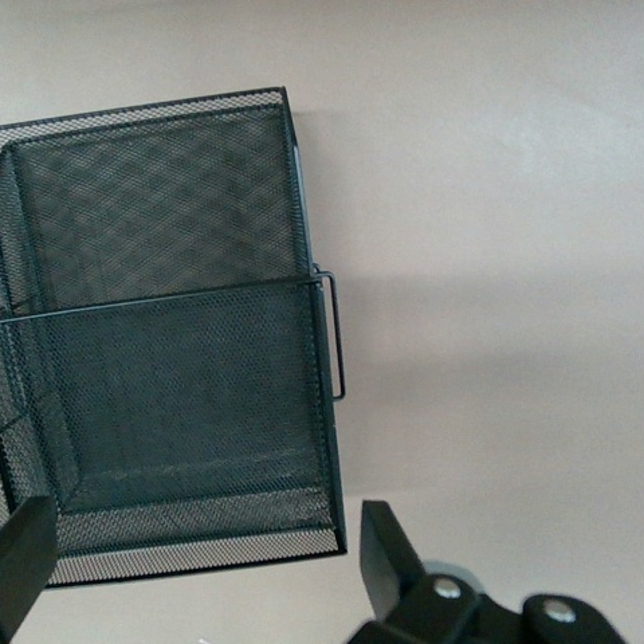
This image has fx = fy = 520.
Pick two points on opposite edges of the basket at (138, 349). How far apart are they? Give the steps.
Actual span: about 37.4 cm
Opposite edges: (112, 110), (171, 573)
Span in the image = sqrt((171 - 112)^2 + (573 - 110)^2) = 467 px
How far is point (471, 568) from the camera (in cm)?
53.7
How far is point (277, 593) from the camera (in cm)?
54.6
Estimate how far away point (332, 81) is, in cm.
44.1
